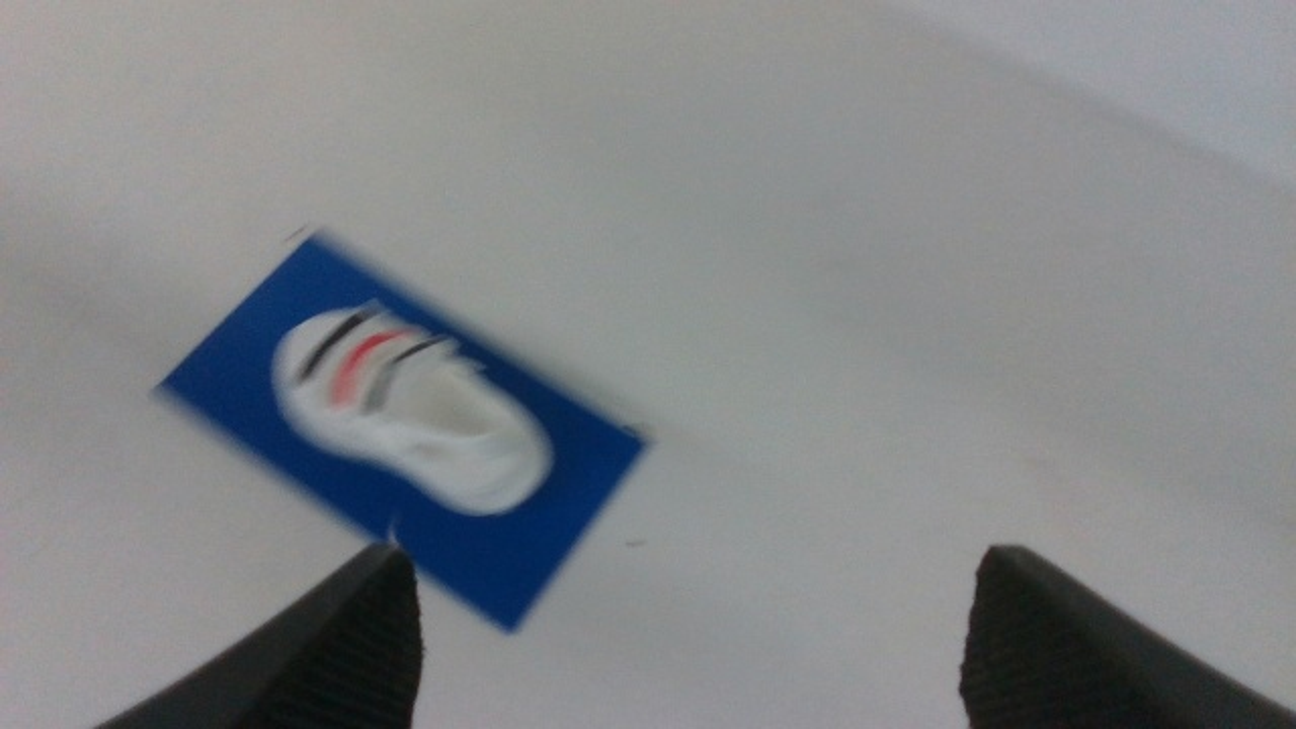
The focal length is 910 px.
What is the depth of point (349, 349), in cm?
37.4
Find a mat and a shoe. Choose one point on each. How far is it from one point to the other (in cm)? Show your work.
Mat: pixel (547, 515), depth ≈ 38.3 cm
Shoe: pixel (406, 406), depth ≈ 35.7 cm
Offset across the image ≈ 7.1 cm
Depth offset = 38.3 - 35.7 = 2.6 cm
Straight-line distance = √(offset across the image² + depth offset²) = √(7.1² + 2.6²) = 7.6 cm
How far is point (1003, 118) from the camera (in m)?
0.485
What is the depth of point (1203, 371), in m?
0.416
